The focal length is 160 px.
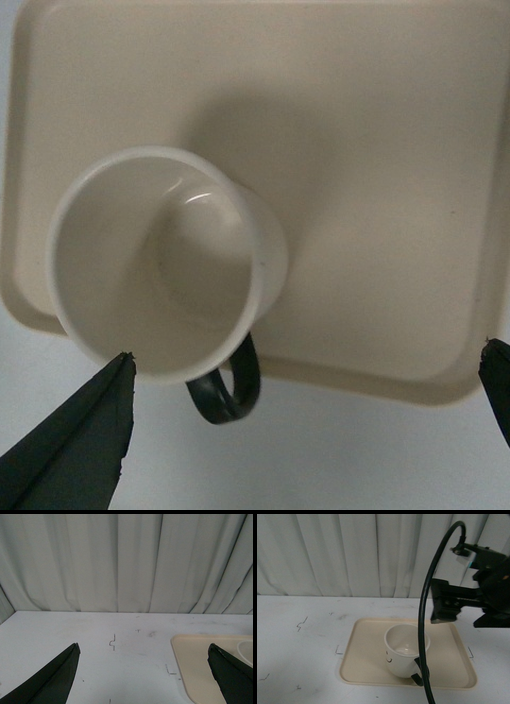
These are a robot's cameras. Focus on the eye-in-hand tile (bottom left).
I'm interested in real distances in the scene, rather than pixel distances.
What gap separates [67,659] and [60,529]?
463 millimetres

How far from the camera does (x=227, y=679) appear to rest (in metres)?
0.083

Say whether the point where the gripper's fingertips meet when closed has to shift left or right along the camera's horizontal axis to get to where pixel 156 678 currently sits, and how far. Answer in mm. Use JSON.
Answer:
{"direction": "right", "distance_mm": 62}

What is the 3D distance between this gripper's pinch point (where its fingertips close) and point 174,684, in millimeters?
312

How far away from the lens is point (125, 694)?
33.6 centimetres

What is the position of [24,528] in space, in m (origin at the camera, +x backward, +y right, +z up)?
(-0.429, -0.280, 0.227)

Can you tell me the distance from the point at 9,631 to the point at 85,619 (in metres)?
0.249

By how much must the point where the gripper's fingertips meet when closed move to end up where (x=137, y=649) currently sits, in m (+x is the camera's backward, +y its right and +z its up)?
(-0.348, 0.023, -0.089)

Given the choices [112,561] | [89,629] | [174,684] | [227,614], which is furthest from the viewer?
[227,614]

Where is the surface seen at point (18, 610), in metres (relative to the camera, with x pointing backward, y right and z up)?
(-0.615, -0.425, 0.005)

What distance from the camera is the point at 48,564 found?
0.484 meters

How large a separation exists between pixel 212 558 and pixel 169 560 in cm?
13.7

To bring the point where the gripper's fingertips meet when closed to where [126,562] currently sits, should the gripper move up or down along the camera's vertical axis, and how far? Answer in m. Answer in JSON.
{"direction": "up", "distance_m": 0.169}

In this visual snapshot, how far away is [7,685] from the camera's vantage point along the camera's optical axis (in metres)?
0.351

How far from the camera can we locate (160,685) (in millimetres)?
355

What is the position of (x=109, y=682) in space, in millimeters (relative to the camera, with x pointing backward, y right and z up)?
(-360, -38, -163)

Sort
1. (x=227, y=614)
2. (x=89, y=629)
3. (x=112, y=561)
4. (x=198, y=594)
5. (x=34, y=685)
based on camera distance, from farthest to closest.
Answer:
(x=227, y=614) > (x=198, y=594) > (x=89, y=629) > (x=112, y=561) > (x=34, y=685)

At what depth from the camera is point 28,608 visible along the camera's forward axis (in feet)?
2.002

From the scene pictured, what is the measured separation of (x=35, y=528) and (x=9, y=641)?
1.108 ft

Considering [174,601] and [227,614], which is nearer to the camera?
[174,601]

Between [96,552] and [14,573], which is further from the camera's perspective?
[14,573]

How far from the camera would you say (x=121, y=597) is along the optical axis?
0.557 m

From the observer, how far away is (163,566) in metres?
0.481

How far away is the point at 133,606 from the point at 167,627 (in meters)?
0.143

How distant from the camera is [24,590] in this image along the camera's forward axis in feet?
1.813

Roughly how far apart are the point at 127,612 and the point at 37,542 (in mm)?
364

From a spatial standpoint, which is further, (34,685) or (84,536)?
(84,536)
